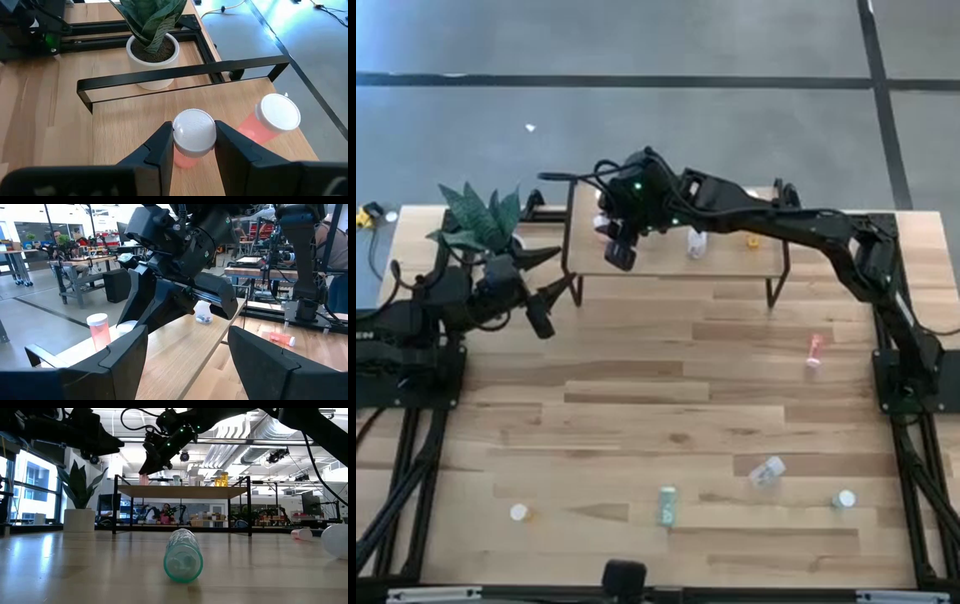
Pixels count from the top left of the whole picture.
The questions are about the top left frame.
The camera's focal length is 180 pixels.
distance to pixel 74,109 minus distance to the white cap at 194,131 (cm) = 21.5
pixel 297,21 depth estimate (cm) = 207.7
the white cap at 194,131 distance from pixel 319,152 (cm) = 156.5
real distance pixel 217,16 to pixel 74,109 (cm) = 202.1
line length pixel 42,181 to pixel 60,177 (cm) = 0.4
